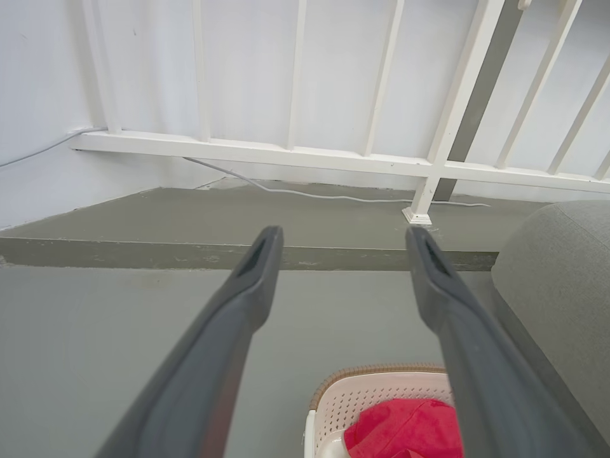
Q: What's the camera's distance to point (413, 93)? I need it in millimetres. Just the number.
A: 773
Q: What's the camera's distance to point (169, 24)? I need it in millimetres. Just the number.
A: 689
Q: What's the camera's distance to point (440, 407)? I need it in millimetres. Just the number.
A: 446
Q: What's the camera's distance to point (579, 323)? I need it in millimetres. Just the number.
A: 451
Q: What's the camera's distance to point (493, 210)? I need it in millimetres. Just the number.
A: 1015
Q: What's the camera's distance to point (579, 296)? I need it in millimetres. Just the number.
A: 457
